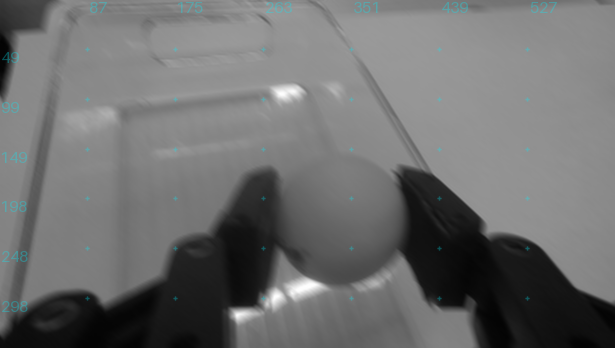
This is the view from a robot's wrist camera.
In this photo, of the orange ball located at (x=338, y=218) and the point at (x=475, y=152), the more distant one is the point at (x=475, y=152).
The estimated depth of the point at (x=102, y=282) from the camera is 175 mm.
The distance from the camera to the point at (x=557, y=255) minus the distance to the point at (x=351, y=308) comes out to 36 mm.
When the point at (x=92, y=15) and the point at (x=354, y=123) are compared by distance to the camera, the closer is the point at (x=92, y=15).
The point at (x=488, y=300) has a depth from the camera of 66 mm.
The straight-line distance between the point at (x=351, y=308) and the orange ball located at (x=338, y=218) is 124 mm.
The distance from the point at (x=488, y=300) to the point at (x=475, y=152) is 227 mm.
